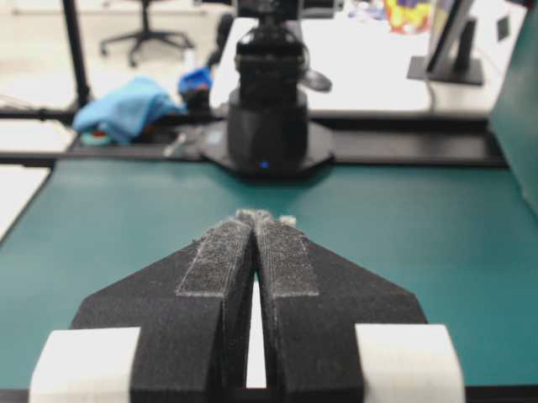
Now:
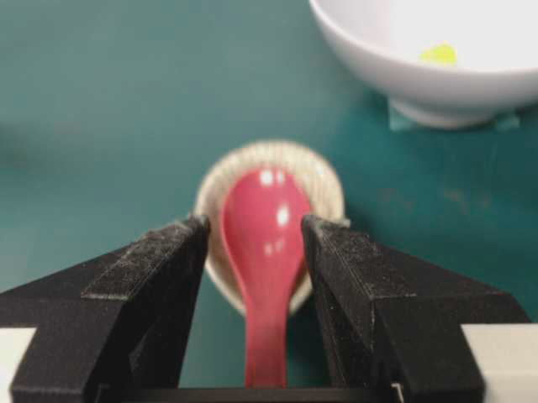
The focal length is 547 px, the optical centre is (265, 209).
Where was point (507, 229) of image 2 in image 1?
out of view
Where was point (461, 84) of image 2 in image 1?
out of view
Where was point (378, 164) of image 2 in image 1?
out of view
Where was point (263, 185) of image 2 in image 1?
out of view
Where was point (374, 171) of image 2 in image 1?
out of view
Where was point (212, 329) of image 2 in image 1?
out of view
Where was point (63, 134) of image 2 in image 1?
out of view
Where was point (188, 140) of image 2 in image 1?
out of view
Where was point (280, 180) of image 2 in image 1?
out of view
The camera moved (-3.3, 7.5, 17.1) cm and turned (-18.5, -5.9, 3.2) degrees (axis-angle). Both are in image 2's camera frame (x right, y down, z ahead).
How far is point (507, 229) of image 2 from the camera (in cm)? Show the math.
Match in image 1: out of view, so can't triangulate
Estimated depth ~ 24.3 cm
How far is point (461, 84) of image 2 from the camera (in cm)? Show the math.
Match in image 1: out of view, so can't triangulate
Estimated depth ~ 21.7 cm
